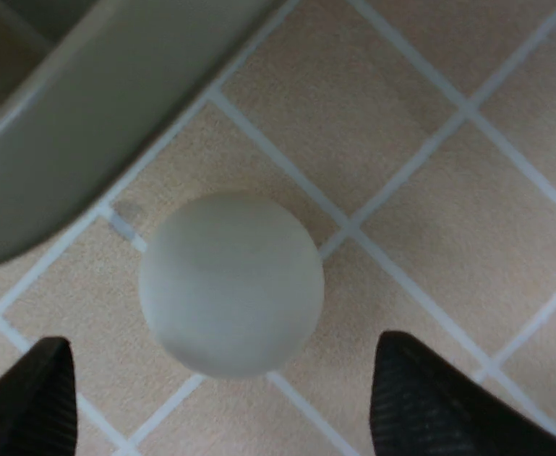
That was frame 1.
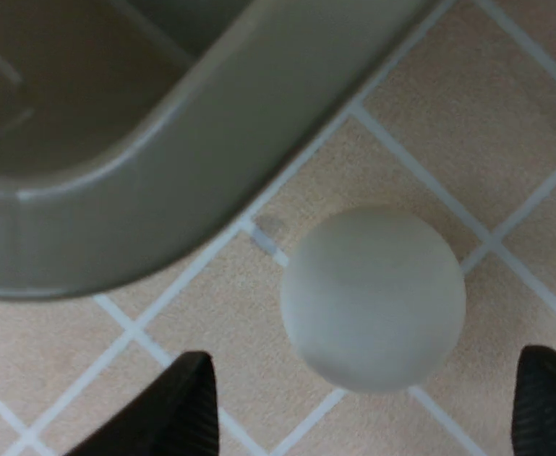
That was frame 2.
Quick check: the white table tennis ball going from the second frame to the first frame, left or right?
Left.
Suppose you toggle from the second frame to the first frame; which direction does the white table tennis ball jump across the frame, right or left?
Left.
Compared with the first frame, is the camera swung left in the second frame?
Yes.
